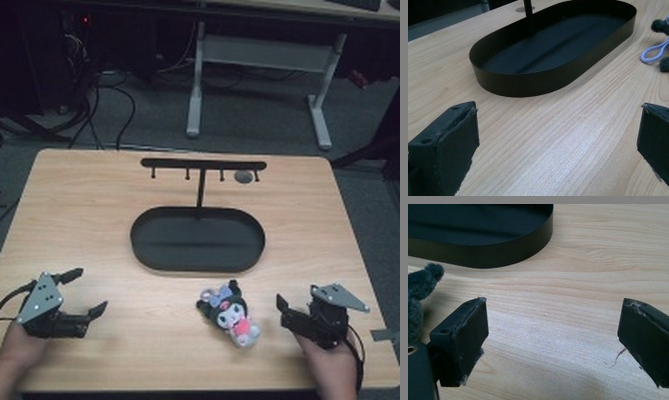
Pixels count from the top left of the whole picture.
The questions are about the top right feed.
How far is the surface at (501, 151) from where the picture was taken?
=> It's about 0.182 m away.
How far is the surface at (554, 140) from where the picture was taken?
=> It's about 0.185 m away.
How far is the surface at (632, 176) from where the picture was taken?
=> It's about 0.150 m away.
